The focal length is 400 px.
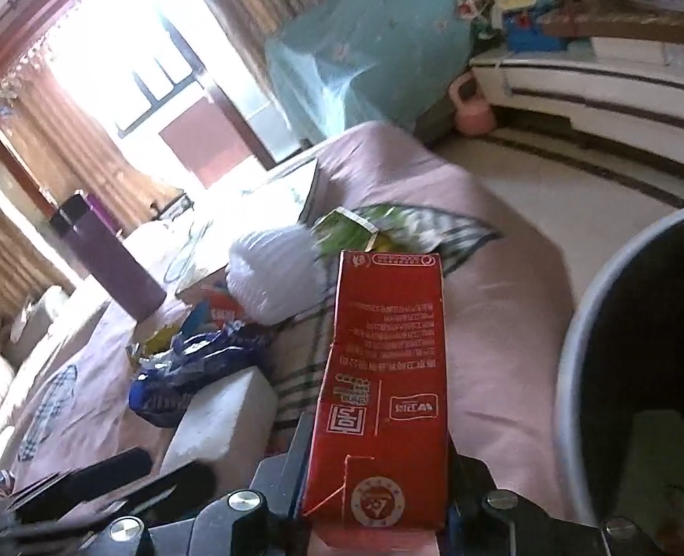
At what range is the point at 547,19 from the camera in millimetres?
884

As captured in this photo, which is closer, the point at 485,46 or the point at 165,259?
the point at 165,259

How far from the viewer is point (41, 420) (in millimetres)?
491

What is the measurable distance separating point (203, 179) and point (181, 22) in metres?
1.789

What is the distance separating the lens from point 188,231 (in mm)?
681

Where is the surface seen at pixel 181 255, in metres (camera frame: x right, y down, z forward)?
(-0.258, -0.041, 0.613)

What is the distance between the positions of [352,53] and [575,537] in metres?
1.725

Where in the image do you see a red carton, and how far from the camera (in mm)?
(383,388), 94 mm

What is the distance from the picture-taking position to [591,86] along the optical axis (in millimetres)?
869

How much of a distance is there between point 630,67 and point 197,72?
227.3cm

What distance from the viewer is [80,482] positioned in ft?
0.539

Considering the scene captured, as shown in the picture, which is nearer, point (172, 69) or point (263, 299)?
point (263, 299)

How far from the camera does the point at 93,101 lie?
2.988 metres

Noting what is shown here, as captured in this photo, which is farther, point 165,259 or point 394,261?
point 165,259

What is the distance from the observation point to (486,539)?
2.55 inches

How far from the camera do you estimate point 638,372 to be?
14.9 cm

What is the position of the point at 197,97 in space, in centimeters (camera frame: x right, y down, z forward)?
(-137.7, -172.6, 338.4)

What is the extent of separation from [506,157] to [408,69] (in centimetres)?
50.6
